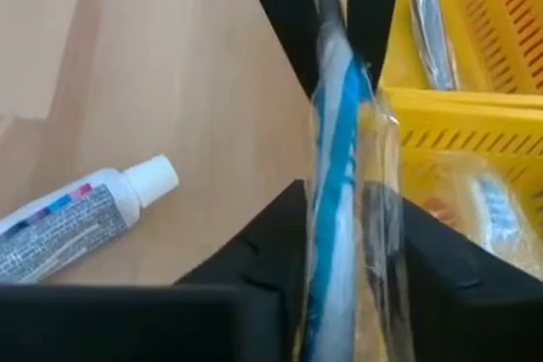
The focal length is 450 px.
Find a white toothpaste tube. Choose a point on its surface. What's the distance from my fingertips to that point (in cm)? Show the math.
Where the fingertips would meet: pixel (347, 197), depth ≈ 10.9 cm
White toothpaste tube: pixel (72, 220), depth ≈ 16.2 cm
Forward = object depth - fingertip depth = 16.2 - 10.9 = 5.3 cm
Right of the fingertips ≈ -9.4 cm
Down from the fingertips ≈ 1.8 cm
Distance = √(forward² + right² + down²) = √(5.3² + (-9.4)² + 1.8²) = 10.9 cm
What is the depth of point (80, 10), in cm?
23.4
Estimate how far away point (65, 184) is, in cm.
18.9
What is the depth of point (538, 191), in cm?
22.4
